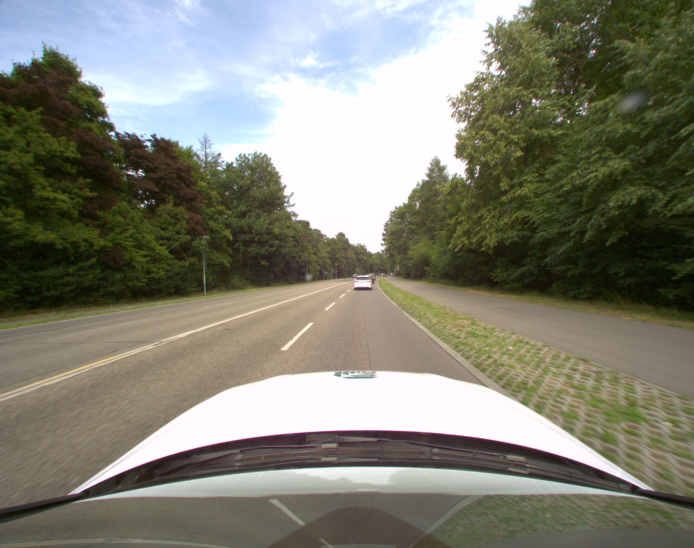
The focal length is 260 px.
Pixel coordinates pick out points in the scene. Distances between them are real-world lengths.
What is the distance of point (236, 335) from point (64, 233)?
13.3m

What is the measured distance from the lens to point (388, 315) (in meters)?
9.42

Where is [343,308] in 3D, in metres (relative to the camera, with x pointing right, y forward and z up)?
(-0.35, 11.52, -1.59)

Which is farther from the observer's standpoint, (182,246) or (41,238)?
(182,246)

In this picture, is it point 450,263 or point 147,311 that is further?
point 450,263

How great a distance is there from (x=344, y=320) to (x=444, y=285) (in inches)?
897

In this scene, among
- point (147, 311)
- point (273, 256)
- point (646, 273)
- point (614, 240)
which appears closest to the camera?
point (614, 240)

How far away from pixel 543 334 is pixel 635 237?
7.28m

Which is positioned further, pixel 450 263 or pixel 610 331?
pixel 450 263

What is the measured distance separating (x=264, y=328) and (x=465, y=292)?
1580cm

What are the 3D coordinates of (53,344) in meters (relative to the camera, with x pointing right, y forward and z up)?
(-6.86, 5.98, -1.63)

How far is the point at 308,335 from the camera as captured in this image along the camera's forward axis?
6446mm

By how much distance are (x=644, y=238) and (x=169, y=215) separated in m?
27.9

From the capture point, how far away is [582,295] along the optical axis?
1085cm

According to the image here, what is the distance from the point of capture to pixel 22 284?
12445 millimetres

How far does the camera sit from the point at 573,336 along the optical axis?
18.6ft

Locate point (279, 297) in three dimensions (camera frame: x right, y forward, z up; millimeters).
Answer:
(-4953, 17744, -1726)

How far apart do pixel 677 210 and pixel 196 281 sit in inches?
1206

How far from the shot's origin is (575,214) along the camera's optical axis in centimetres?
1047

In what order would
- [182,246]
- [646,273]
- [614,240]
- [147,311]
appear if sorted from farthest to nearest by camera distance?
[182,246] > [147,311] > [646,273] > [614,240]

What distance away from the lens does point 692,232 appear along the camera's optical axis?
21.0ft

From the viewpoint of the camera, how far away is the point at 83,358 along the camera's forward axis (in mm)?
4836

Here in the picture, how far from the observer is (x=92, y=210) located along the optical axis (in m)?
15.4
